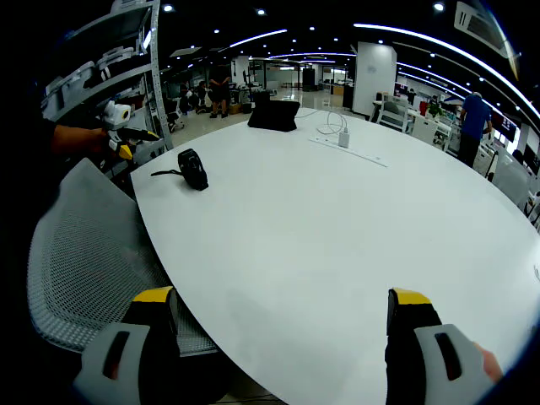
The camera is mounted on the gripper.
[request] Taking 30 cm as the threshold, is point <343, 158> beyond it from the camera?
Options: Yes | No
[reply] Yes
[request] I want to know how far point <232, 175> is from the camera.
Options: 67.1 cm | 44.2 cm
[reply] 44.2 cm
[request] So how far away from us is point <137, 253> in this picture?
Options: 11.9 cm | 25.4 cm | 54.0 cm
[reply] 25.4 cm
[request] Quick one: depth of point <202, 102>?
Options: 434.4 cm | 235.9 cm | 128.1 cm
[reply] 434.4 cm
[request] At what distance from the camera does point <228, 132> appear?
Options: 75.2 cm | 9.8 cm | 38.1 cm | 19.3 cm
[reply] 75.2 cm
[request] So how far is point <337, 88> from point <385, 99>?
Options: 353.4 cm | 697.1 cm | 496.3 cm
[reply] 353.4 cm
